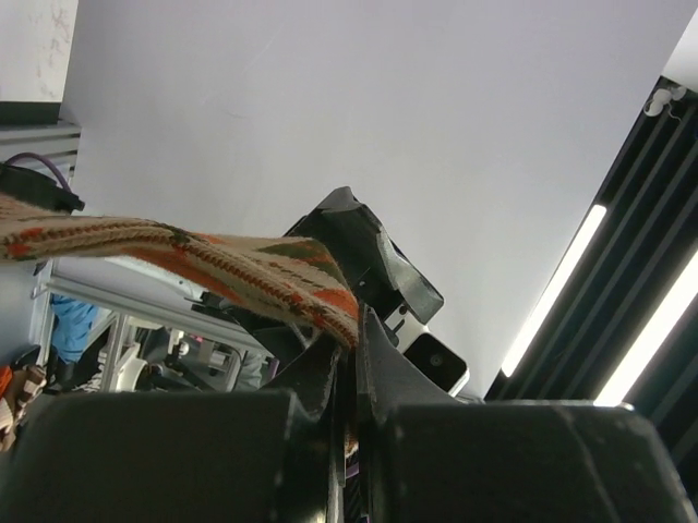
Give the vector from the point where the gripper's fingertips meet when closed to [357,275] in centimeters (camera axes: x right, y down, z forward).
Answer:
(0.3, -1.1, 11.2)

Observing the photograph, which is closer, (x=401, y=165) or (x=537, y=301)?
(x=401, y=165)

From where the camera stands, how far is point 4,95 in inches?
20.86

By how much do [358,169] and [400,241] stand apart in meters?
0.16

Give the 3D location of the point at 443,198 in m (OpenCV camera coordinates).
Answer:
(0.164, -0.120, 0.798)

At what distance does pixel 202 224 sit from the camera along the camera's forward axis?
31.15 inches

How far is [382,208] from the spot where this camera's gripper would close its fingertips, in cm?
65.8

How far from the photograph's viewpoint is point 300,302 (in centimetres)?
11.8

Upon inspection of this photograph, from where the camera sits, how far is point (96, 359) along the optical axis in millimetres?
1284

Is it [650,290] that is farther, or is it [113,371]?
[650,290]

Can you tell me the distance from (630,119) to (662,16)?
0.17m

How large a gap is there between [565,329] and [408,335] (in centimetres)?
248.1

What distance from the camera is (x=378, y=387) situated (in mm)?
81

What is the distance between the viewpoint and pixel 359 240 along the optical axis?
0.727 feet

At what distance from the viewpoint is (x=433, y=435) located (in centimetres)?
3.2

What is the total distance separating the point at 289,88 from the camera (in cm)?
72.2

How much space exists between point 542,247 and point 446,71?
0.39 meters

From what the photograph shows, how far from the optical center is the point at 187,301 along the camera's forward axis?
843 mm

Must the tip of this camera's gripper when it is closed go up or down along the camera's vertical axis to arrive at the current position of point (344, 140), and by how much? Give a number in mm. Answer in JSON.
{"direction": "up", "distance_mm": 236}

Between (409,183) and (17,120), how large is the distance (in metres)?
0.60

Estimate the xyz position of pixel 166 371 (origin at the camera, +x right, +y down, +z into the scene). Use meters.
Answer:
(-0.629, 0.360, 1.413)

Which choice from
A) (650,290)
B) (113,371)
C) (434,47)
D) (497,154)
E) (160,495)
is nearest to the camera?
(160,495)

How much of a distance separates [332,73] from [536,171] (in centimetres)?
41.3

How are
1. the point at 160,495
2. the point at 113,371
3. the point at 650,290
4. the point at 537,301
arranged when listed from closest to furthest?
the point at 160,495 < the point at 537,301 < the point at 113,371 < the point at 650,290

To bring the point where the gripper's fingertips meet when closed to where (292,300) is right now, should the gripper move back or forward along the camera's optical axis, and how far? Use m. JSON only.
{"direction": "back", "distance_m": 0.032}

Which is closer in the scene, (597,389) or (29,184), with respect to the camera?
(29,184)

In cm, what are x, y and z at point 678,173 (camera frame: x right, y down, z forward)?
(152.9, -42.2, 199.2)
